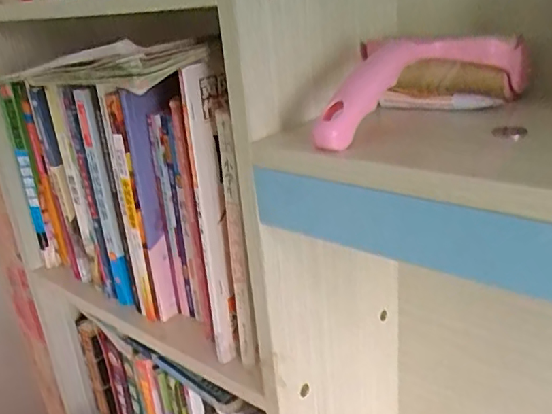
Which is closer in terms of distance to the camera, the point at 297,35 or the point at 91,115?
the point at 297,35

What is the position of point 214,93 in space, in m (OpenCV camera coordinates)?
(-0.046, -0.084, 0.398)

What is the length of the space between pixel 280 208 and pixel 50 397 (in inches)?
31.65

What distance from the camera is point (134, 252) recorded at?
53.8cm

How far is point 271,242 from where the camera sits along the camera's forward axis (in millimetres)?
383

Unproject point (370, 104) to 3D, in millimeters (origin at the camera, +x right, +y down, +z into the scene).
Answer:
(56, -61, 323)

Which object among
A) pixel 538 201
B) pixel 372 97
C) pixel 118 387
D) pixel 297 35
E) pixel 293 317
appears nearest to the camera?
pixel 538 201

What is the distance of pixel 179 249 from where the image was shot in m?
0.527

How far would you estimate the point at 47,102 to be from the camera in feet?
1.887

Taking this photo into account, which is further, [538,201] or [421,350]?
[421,350]

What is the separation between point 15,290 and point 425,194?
853 mm

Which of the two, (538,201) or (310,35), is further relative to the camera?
(310,35)

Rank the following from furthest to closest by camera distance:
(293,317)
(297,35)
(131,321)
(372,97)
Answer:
1. (131,321)
2. (293,317)
3. (297,35)
4. (372,97)

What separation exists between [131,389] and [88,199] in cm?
26.9

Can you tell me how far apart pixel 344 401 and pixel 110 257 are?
28.0 cm

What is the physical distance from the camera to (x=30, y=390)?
47.43 inches

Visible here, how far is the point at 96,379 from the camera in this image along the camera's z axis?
2.433ft

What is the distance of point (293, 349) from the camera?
0.423m

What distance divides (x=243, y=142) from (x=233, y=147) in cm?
2.0

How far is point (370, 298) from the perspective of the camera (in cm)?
51.6

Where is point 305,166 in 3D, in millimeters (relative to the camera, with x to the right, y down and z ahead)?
(18, -24, 320)

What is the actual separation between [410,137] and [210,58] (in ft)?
0.498

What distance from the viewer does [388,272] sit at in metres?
0.536
